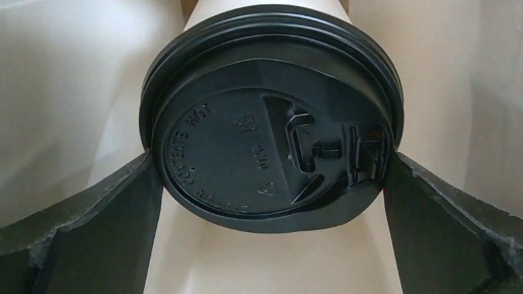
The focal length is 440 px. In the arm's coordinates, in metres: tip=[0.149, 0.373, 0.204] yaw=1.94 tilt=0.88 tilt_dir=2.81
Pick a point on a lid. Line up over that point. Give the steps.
Lid: pixel (272, 109)
Going straight down, the gripper lands at: (272, 161)
Gap right in the picture ≈ -0.010 m
Gap up in the picture ≈ 0.022 m
Picture right, in the arm's axes = (cos(yaw), sin(yaw)) = (cos(1.94), sin(1.94)) = (-0.361, 0.933)
Picture up, in the arm's axes = (-sin(yaw), cos(yaw)) = (-0.933, -0.361)
Move = gap right × picture right + gap up × picture up = -0.010 × (-0.361, 0.933) + 0.022 × (-0.933, -0.361) = (-0.017, -0.017) m
New position = tip + move = (0.149, 0.373) + (-0.017, -0.017) = (0.132, 0.356) m
Length of the move = √((-0.017)² + (-0.017)²) = 0.024 m
Lined up before the move (within 0.02 m)? 0.024 ≥ 0.02, so no
